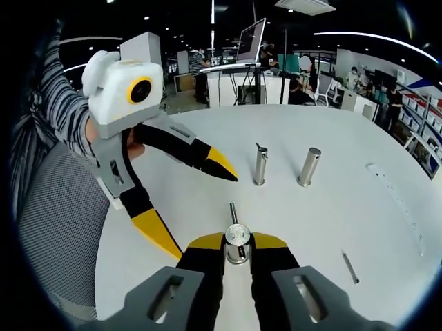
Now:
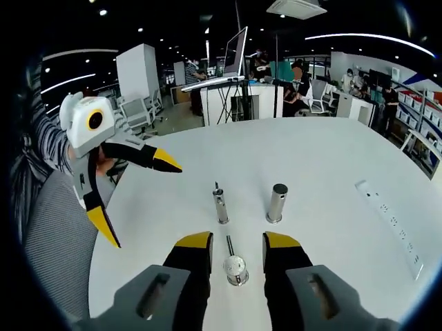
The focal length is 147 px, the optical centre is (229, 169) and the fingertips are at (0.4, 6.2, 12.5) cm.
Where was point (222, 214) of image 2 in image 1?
[261, 174]
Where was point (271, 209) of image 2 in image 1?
[303, 172]
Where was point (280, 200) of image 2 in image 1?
[314, 161]
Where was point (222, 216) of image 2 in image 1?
[260, 176]
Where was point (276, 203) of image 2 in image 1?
[310, 164]
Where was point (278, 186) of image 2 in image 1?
[313, 149]
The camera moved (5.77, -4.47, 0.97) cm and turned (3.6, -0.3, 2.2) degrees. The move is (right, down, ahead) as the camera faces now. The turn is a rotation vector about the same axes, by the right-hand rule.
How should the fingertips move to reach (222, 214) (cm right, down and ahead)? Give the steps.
In image 1: (261, 174)
Lens distortion: small
Without the rotation = (261, 174) rotated by (-3.6, 0.3, -2.2) degrees = (262, 182)
Disparity in x = 262 - 222 = 40 px
Pixels from centre = 262 - 229 = 33 px
Depth = (focal length · move right - pixels from centre · move ahead) / disparity = (147 · 5.77 - 33 · 0.97) / 40 = (848.19 - 32.01) / 40 = 816.18 / 40 = 20.4 cm
Right of the camera ≈ -1.1 cm
Down from the camera ≈ 6.5 cm
From the fingertips = (right, down, depth) - fingertips = (-1.1, 6.5, 20.4) - (0.4, 6.2, 12.5) = (-1.5, 0.3, 7.9) cm
Between the fingers? no
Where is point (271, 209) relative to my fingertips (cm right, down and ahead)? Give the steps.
In image 1: (303, 172)
Lens distortion: too large to triangulate
Estimated depth ≈ 19.8 cm
Right of the camera ≈ 6.0 cm
Down from the camera ≈ 5.7 cm
From the fingertips = (right, down, depth) - fingertips = (6.0, 5.7, 19.8) - (0.4, 6.2, 12.5) = (5.6, -0.5, 7.3) cm
Between the fingers? no
